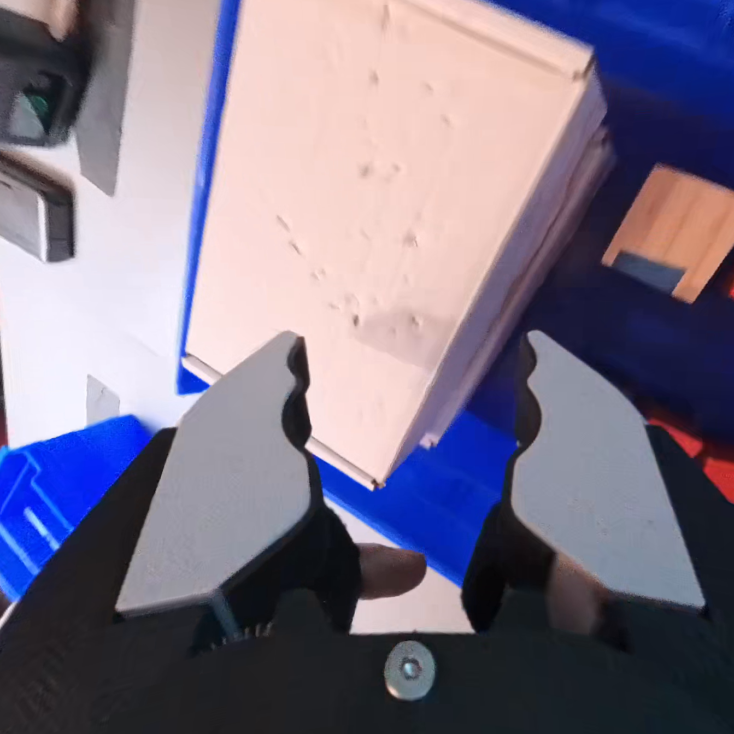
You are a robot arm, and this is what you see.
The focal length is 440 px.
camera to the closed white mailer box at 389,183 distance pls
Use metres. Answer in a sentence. I'd say 0.132 metres.
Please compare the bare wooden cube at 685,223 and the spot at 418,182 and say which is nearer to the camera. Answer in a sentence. The spot at 418,182 is closer to the camera.
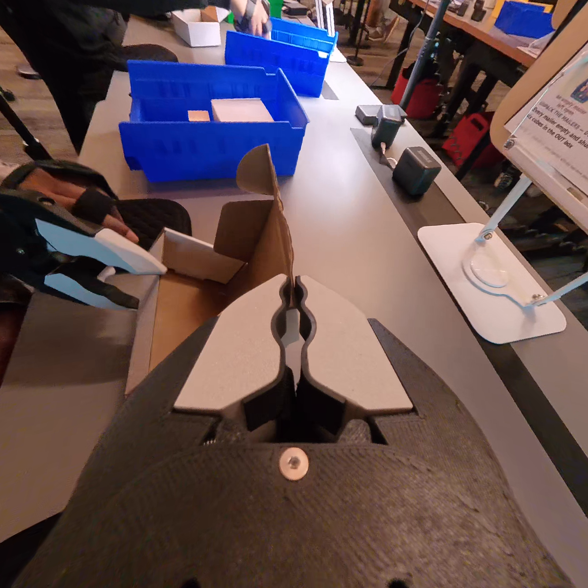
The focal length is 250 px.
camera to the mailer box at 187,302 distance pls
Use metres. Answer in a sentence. I'd say 0.267 metres.
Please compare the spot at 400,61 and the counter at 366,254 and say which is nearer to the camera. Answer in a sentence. The counter at 366,254 is closer to the camera.
